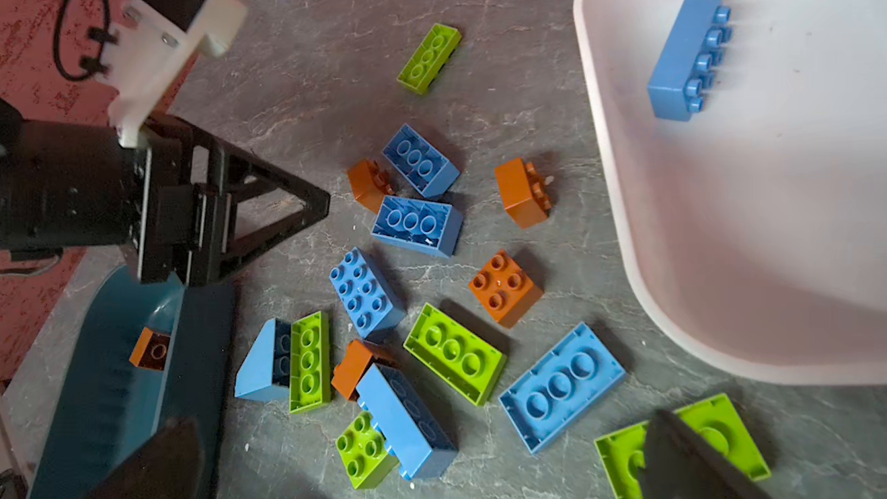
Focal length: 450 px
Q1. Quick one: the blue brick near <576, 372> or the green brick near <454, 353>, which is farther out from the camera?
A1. The green brick

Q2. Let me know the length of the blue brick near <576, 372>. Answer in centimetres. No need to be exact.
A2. 6 cm

